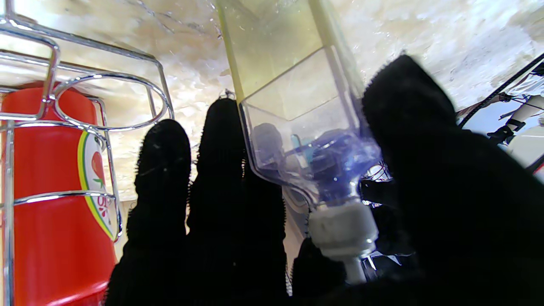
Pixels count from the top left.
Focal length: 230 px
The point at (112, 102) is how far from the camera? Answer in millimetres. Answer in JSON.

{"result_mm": 168}

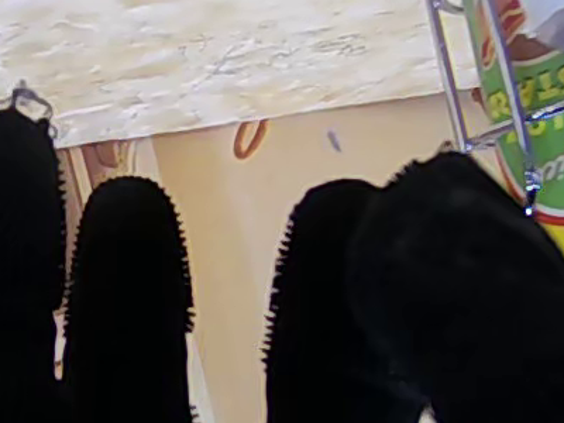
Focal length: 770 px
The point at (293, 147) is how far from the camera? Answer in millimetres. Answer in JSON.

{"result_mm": 461}

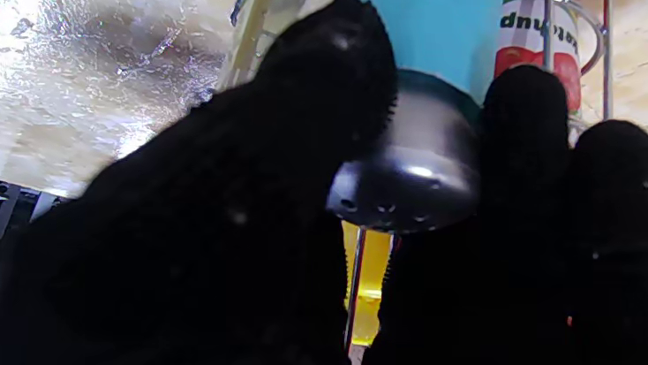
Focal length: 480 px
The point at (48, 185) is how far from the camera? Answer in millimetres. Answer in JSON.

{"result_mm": 671}

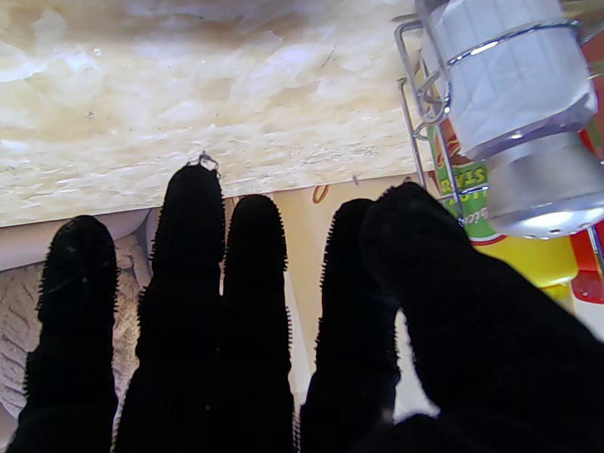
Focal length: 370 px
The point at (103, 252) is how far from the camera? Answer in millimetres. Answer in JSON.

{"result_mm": 90}

